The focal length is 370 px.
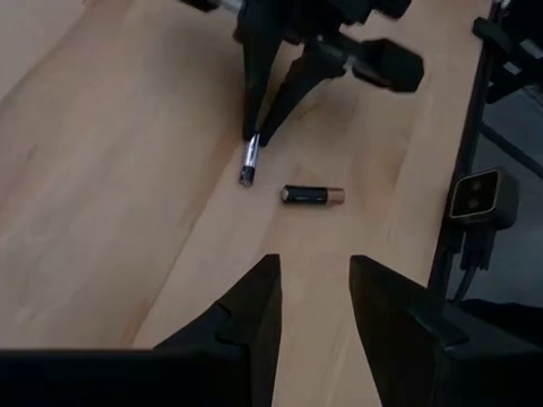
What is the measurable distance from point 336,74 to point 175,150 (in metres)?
0.12

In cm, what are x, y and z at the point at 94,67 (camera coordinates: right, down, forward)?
(-12.0, -9.3, 25.2)

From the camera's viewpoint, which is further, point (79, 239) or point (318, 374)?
point (318, 374)

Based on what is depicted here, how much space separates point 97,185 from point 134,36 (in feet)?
0.38

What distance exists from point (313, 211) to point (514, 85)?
0.58 meters

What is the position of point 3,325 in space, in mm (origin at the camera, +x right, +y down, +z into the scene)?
(-145, 66, 200)

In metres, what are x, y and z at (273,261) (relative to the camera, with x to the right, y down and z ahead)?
(0.000, 0.016, 0.100)

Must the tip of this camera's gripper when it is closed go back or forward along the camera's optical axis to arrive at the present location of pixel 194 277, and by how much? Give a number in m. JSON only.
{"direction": "forward", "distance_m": 0.132}

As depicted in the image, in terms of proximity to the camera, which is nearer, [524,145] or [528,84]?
[528,84]

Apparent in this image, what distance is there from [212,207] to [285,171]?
0.213ft

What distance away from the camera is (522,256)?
154.1 centimetres

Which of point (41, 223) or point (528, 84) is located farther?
point (528, 84)

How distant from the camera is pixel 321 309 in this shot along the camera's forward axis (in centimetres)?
26.7

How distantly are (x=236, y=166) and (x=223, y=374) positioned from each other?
0.767 ft

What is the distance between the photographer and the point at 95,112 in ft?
0.80

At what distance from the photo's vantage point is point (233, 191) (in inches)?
10.44

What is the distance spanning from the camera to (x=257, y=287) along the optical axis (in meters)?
0.08

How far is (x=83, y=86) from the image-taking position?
246 mm

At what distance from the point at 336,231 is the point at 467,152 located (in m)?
0.18

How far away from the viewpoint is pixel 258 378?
6.6 centimetres

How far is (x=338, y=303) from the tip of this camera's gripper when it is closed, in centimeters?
17.7

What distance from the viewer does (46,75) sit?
24.0 cm

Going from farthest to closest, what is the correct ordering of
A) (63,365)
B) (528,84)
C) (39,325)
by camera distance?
1. (528,84)
2. (39,325)
3. (63,365)

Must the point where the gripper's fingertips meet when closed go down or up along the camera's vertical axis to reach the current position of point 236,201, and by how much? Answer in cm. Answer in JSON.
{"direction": "up", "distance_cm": 2.1}

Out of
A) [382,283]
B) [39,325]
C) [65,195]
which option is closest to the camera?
[382,283]

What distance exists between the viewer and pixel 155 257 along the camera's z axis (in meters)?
0.23

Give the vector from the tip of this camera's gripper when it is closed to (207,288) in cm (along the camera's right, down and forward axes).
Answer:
(-5.5, 3.6, 13.3)
